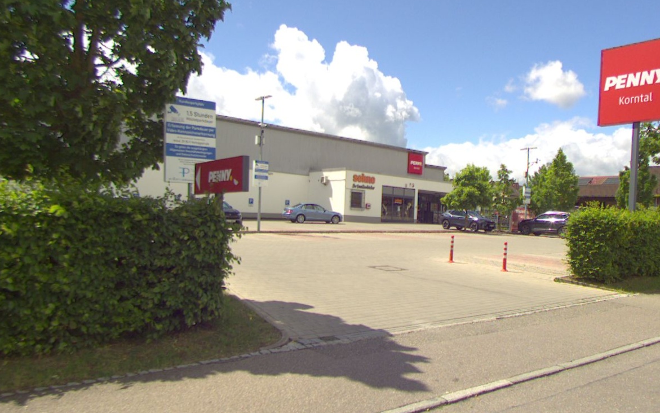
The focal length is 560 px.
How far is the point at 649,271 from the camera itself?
549 inches

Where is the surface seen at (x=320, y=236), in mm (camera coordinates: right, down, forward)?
(-380, 1286, 24718)

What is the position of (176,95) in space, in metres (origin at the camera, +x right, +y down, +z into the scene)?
(-2.13, -1.49, 8.05)

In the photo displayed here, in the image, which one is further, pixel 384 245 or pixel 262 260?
pixel 384 245

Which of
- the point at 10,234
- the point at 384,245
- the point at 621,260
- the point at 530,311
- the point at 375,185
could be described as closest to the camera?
the point at 10,234

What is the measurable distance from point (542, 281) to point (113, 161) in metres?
9.29

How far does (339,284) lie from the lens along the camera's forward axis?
10.6 m

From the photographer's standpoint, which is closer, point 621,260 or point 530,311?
point 530,311

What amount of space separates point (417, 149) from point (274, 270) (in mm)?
47889

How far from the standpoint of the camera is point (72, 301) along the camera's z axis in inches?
237

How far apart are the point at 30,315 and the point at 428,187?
157 feet

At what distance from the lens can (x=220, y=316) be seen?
22.5ft

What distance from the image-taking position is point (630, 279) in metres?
13.0

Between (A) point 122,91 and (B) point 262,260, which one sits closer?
(A) point 122,91

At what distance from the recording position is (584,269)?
1290 cm

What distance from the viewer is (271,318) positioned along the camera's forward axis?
23.8 feet

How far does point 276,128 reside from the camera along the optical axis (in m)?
48.1

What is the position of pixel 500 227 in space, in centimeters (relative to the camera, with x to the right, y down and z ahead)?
(1202, 140, 3860)

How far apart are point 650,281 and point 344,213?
110 feet

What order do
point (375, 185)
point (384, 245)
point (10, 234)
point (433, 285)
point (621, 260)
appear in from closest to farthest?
point (10, 234) < point (433, 285) < point (621, 260) < point (384, 245) < point (375, 185)

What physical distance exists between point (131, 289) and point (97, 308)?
40 centimetres

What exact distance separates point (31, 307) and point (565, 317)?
7452mm

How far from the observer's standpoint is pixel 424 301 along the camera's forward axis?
9435 mm
